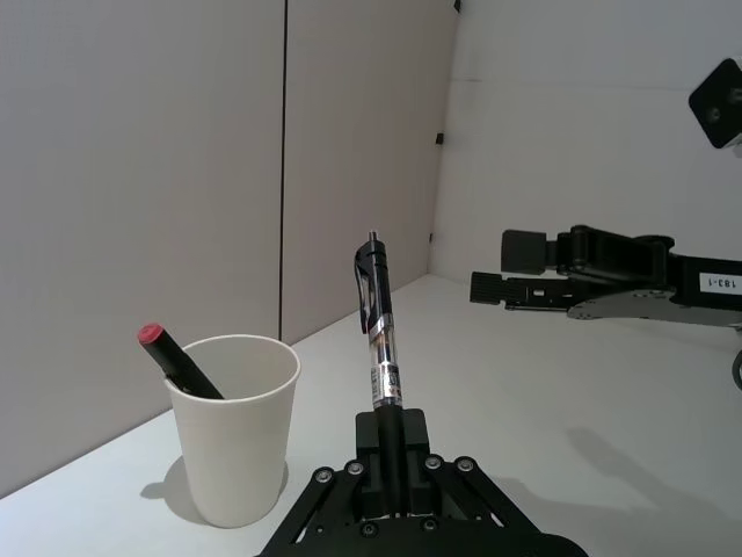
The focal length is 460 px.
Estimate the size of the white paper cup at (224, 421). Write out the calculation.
Real span ~ 13.0 cm
Opposite edges: (208, 521), (239, 334)
Span in the image = sqrt((239 - 208)**2 + (521 - 334)**2) = 190 px
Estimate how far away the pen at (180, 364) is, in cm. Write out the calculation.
Real span ~ 1.8 cm
Opposite edges: (167, 377), (189, 357)
Span in the image = sqrt((189 - 167)**2 + (377 - 357)**2) = 30 px
Distance = focal length * real span / span in the image = 460 * 1.8 / 30 = 27.6 cm
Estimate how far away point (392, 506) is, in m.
0.140
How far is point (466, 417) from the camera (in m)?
0.462
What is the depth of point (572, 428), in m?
0.462
